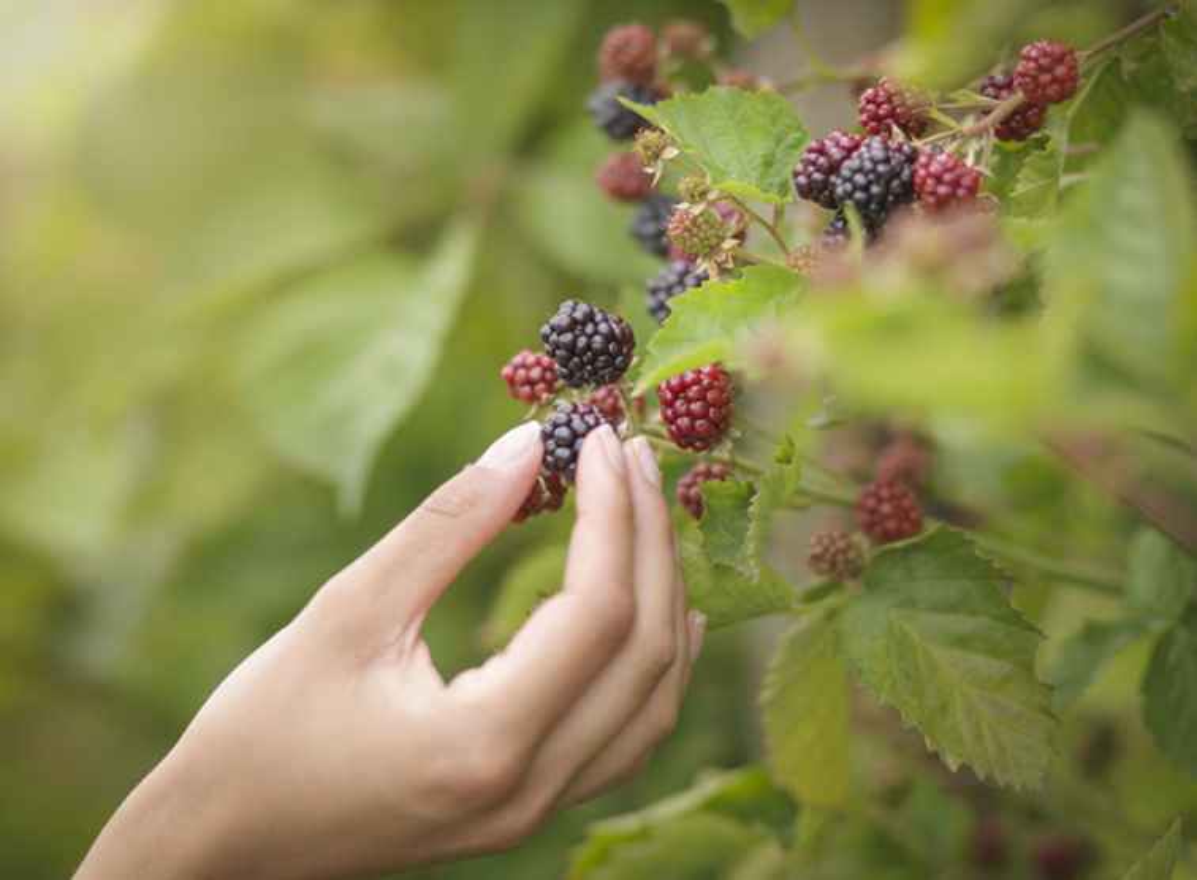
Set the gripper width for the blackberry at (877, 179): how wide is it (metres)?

Roughly 0.019 m.

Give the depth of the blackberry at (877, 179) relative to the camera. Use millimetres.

I'd estimate 474 mm.

